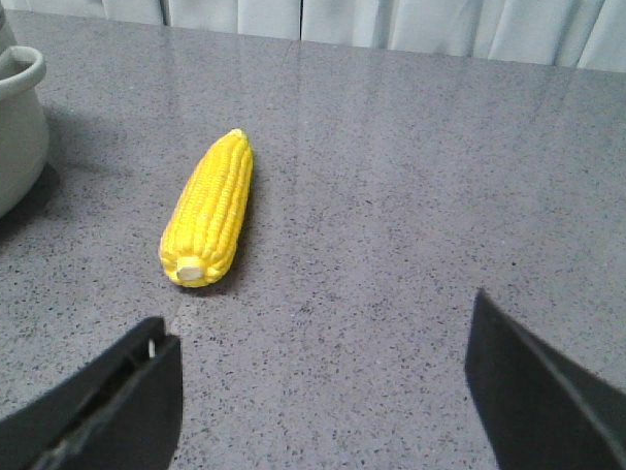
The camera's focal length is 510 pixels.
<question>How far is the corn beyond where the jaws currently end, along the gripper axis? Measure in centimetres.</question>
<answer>Approx. 20.3 centimeters</answer>
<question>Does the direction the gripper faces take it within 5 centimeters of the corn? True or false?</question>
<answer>False</answer>
